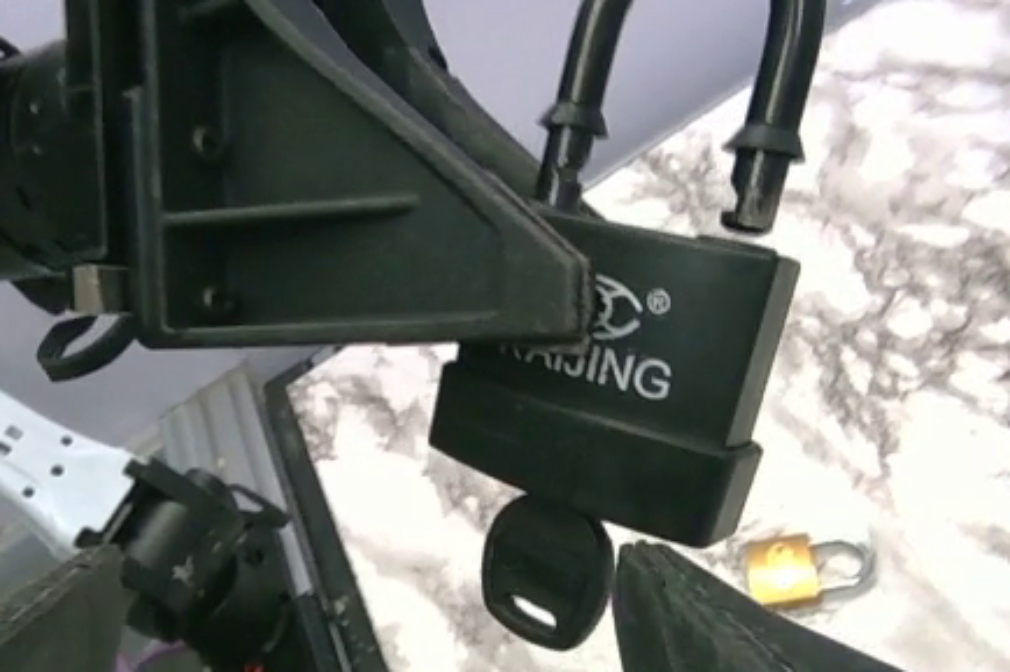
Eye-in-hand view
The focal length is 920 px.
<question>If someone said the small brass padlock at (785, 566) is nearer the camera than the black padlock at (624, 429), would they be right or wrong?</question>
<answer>Wrong</answer>
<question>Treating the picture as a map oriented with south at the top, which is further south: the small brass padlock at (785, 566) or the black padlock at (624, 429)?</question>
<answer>The black padlock</answer>
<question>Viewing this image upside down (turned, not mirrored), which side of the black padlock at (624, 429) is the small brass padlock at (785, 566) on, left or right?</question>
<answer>Left</answer>
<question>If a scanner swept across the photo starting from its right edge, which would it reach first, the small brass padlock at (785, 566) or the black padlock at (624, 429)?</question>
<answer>The small brass padlock</answer>
